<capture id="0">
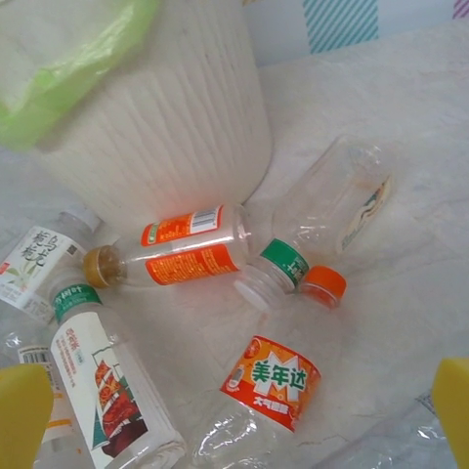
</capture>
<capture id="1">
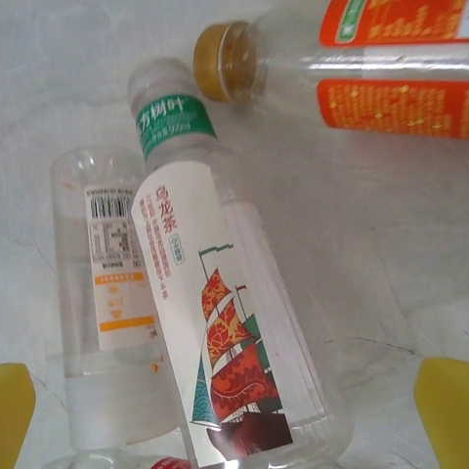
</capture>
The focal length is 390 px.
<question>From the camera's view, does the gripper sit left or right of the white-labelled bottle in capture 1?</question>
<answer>Right.</answer>
